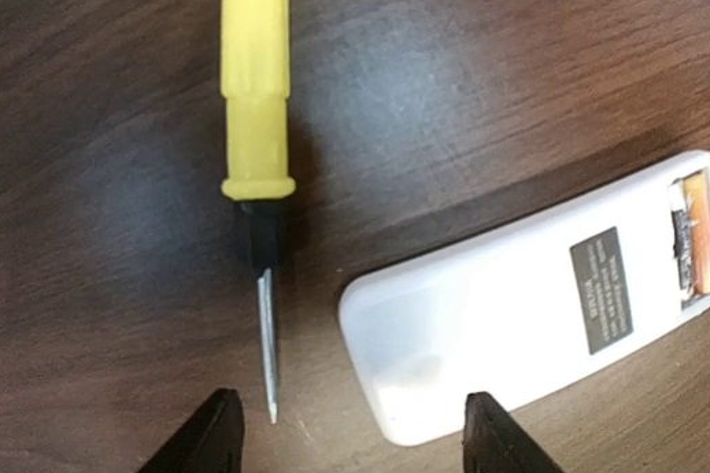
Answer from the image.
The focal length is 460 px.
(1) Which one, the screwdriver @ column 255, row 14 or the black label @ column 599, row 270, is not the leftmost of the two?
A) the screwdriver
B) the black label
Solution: B) the black label
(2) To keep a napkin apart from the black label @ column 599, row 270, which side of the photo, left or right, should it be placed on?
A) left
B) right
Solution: A) left
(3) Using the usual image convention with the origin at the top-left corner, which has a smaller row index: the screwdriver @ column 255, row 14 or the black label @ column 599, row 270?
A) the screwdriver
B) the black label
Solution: A) the screwdriver
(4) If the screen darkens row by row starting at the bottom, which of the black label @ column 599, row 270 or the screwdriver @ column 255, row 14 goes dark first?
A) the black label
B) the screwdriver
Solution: A) the black label
